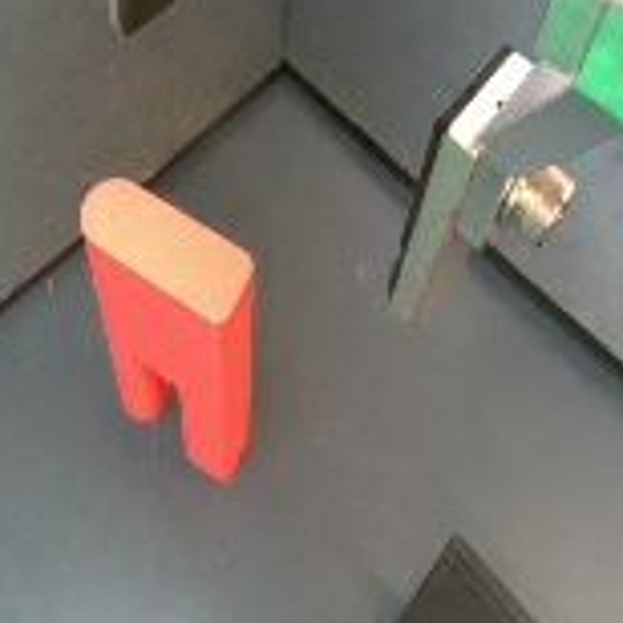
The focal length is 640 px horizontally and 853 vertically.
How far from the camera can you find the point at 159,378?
0.274m

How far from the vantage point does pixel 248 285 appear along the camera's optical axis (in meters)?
0.211

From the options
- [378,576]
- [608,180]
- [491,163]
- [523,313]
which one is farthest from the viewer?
[523,313]

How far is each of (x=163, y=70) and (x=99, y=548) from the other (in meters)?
0.192

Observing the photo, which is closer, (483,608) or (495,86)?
(495,86)

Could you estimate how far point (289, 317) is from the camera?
32.3 cm

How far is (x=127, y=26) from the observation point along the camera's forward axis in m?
0.158

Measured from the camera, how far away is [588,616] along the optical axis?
28.0cm

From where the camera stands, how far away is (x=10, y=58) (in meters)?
0.290

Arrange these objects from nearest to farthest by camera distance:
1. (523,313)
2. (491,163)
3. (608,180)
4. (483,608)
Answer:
(491,163) < (483,608) < (608,180) < (523,313)

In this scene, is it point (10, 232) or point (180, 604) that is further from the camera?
point (10, 232)

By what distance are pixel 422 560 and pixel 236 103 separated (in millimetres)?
222

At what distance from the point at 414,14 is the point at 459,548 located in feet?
0.716

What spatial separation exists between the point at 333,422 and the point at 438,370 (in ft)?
0.186

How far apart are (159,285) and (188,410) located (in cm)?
6.1

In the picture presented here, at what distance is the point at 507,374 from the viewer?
0.323 meters

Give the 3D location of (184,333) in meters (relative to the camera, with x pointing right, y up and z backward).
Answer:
(-0.044, -0.006, -0.215)

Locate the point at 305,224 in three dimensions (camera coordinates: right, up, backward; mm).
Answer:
(-4, 36, -349)

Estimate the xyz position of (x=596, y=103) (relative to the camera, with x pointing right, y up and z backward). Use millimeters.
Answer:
(41, 23, -96)

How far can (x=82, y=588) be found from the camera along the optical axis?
0.848 feet

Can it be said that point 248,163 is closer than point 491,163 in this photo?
No

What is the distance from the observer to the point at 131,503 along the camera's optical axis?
0.275 metres

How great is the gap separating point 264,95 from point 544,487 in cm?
22.3
